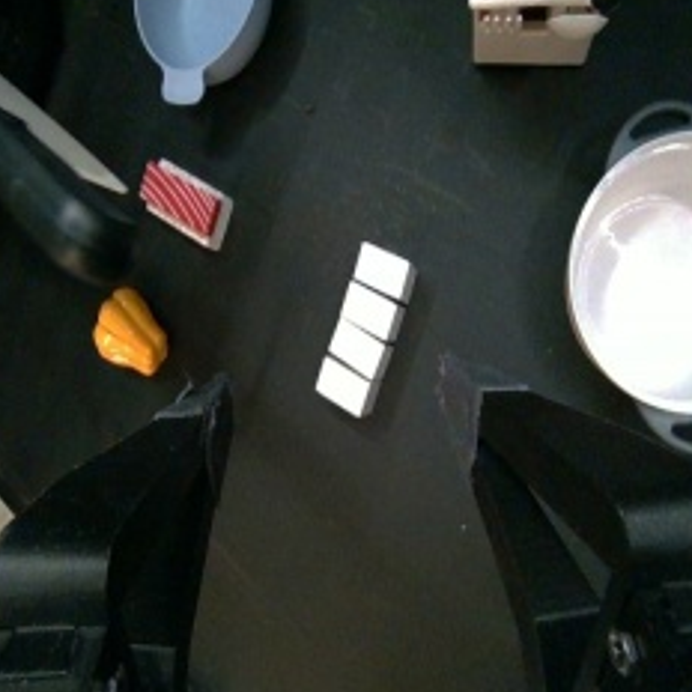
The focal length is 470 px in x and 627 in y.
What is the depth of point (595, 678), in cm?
8.1
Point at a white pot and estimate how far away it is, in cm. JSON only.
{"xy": [648, 266], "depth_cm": 32.6}
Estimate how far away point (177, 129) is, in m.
0.503
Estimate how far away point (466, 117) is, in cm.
38.4
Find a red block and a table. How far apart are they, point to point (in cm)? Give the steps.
Red block: pixel (189, 201), depth: about 45.6 cm
Table: pixel (290, 255), depth: about 44.4 cm
Difference across the image: about 10.8 cm
Depth difference = 45.6 - 44.4 = 1.2 cm
Total distance = sqrt(difference across the image^2 + depth difference^2) = sqrt(10.8^2 + 1.2^2) = 10.9 cm
